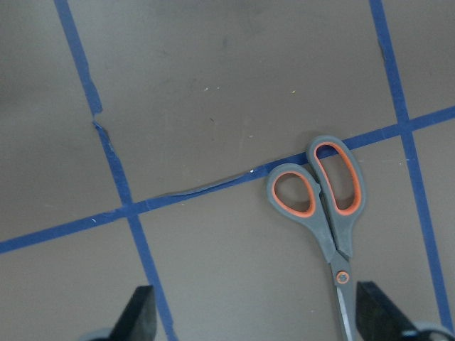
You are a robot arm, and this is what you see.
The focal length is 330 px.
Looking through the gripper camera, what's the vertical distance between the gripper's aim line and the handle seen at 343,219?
0.006 metres up
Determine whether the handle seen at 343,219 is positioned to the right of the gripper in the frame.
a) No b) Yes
b
